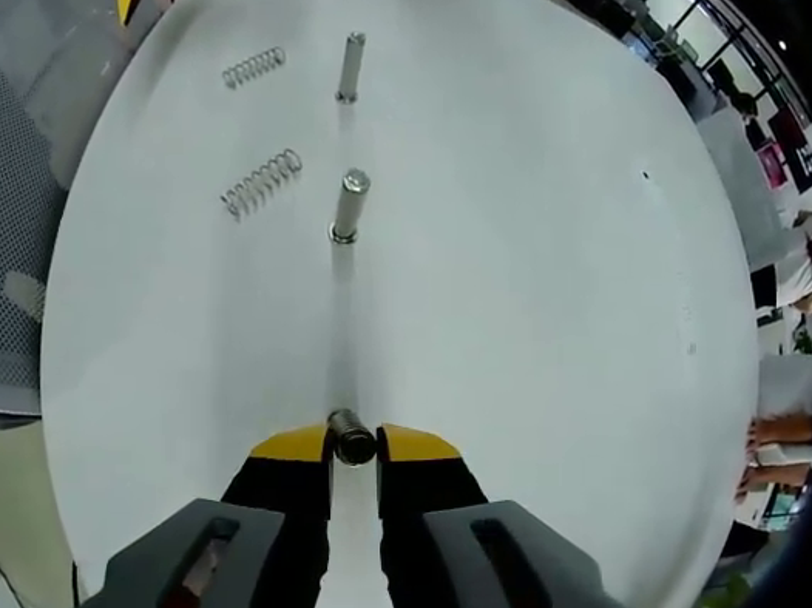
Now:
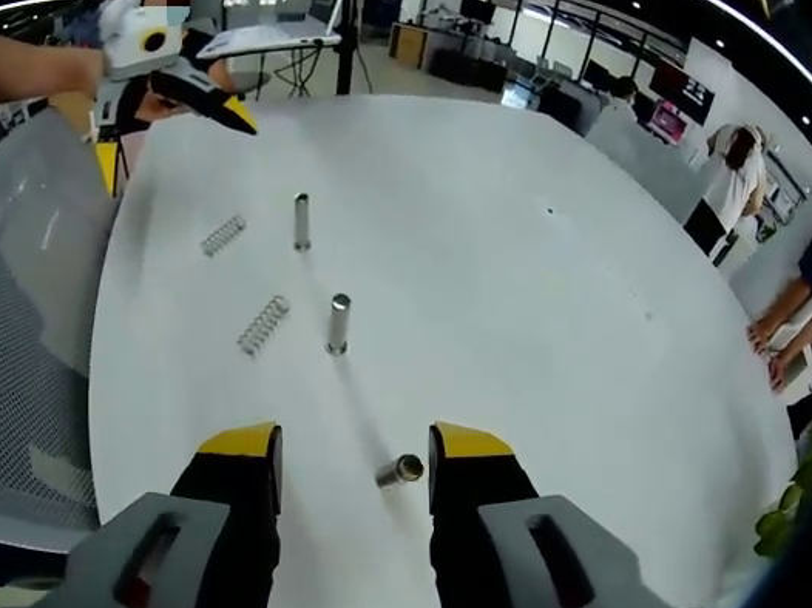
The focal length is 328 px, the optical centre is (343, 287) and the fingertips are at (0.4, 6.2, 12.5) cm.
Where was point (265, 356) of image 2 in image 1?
[253, 220]
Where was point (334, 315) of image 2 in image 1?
[345, 195]
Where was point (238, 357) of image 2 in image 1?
[219, 216]
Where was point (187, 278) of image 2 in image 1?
[196, 110]
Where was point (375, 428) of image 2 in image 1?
[355, 353]
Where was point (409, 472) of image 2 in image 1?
[347, 460]
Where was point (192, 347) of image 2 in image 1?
[171, 194]
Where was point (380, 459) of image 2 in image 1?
[346, 393]
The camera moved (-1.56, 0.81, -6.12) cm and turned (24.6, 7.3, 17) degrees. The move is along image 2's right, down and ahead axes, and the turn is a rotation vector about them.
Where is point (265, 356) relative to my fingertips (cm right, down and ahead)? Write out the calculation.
Same point in image 1: (253, 220)
Lens distortion: small
With the camera's turn undone = (253, 220) rotated by (-24.6, -7.3, -17) degrees = (208, 400)
Parallax in x = 208 - 265 = -57 px
Pixels from centre = 208 - 343 = -135 px
Depth = (focal length * move right - pixels from centre * move ahead) / parallax = (328 * (-1.56) - (-135) * (-6.12)) / (-57) = (-511.68 - 826.2) / (-57) = -1337.88 / (-57) = 23.5 cm
Right of the camera ≈ -5.8 cm
Down from the camera ≈ 5.1 cm
From the fingertips = (right, down, depth) - fingertips = (-5.8, 5.1, 23.5) - (0.4, 6.2, 12.5) = (-6.2, -1.1, 11.0) cm
Would closing now pinch that exact spot? no
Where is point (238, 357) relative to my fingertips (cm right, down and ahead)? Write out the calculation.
Same point in image 1: (219, 216)
Lens distortion: small
With the camera's turn undone = (219, 216) rotated by (-24.6, -7.3, -17) degrees = (170, 407)
Parallax in x = 170 - 238 = -68 px
Pixels from centre = 170 - 343 = -173 px
Depth = (focal length * move right - pixels from centre * move ahead) / parallax = (328 * (-1.56) - (-173) * (-6.12)) / (-68) = (-511.68 - 1058.76) / (-68) = -1570.44 / (-68) = 23.1 cm
Right of the camera ≈ -7.8 cm
Down from the camera ≈ 5.2 cm
From the fingertips = (right, down, depth) - fingertips = (-7.8, 5.2, 23.1) - (0.4, 6.2, 12.5) = (-8.2, -1.0, 10.6) cm
Would closing now pinch that exact spot? no
